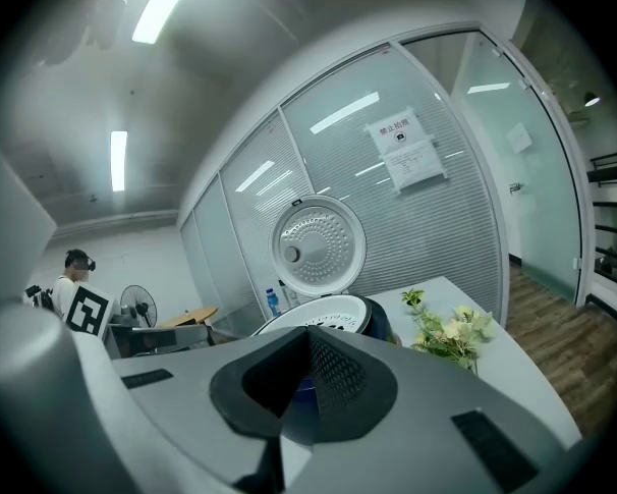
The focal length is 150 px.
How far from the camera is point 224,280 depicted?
2041 mm

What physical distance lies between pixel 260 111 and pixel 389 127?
1.217 metres

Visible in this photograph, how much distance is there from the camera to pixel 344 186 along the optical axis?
1.002m

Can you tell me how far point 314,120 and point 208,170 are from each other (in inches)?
65.41

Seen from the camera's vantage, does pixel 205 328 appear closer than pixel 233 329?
Yes

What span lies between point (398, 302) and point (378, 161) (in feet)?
2.717

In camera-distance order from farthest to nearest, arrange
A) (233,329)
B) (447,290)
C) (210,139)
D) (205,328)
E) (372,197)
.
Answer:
(233,329)
(210,139)
(372,197)
(447,290)
(205,328)

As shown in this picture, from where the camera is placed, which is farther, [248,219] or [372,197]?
[248,219]

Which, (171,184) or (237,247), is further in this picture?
(171,184)

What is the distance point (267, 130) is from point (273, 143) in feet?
0.551

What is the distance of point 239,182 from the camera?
153.3 cm

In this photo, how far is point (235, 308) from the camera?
203.1cm

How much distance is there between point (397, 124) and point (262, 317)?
87.31 inches

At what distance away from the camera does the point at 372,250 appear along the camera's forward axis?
39.07 inches

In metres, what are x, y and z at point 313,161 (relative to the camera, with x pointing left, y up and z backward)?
(-0.035, 0.644, -1.075)

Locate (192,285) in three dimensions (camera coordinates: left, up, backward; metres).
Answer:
(2.550, -0.843, -2.860)

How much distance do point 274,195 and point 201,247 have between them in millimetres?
1850

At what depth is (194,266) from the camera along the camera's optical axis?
2.618 meters

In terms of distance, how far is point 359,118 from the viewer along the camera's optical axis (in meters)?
0.849

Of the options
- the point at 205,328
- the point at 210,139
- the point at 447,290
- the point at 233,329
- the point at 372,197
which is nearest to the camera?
the point at 205,328

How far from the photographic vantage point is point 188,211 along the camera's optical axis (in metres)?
2.345

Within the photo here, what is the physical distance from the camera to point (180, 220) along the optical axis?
8.691 feet

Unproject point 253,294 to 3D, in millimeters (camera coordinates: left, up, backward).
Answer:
(665, -573, -1733)
